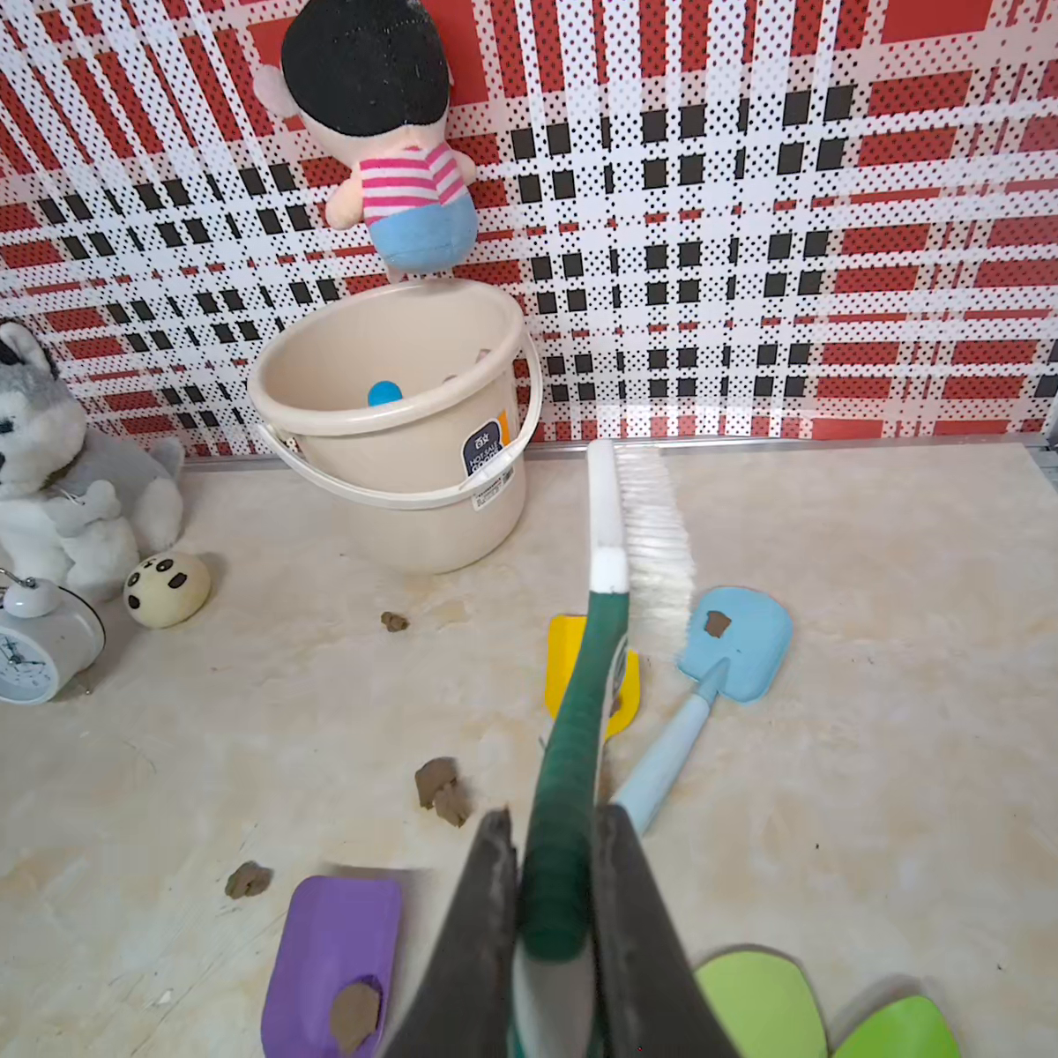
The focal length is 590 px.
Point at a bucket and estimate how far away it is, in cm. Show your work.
Position in the image: (431, 523)
Edge pixels: (365, 292), (454, 570)
Size in the image = sqrt((454 - 365)^2 + (570 - 292)^2) = 292 px
Real size: about 25.0 cm
Depth = focal length * real size / size in the image = 590 * 25.0 / 292 = 50.5 cm
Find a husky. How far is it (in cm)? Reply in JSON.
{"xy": [16, 458], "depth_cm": 47.2}
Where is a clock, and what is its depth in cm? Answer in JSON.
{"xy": [16, 648], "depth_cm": 45.8}
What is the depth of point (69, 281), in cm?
62.9
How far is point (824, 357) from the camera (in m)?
0.592
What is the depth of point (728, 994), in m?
0.296
